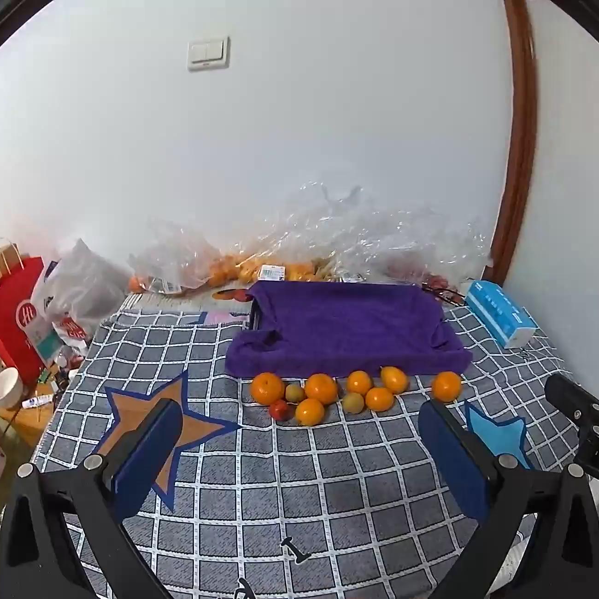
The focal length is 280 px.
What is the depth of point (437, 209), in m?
0.620
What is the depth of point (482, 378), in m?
0.371
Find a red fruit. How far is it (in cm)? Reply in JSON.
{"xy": [278, 408], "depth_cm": 31.2}
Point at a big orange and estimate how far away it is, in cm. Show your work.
Position in the image: (320, 387)
Opposite edges: (304, 389), (337, 389)
Size in pixels = 337 - 304 = 33 px
Real size: about 4.0 cm
Distance from the camera = focal length * real size / size in pixels = 280 * 4.0 / 33 = 33.9 cm
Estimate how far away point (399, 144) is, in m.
0.527
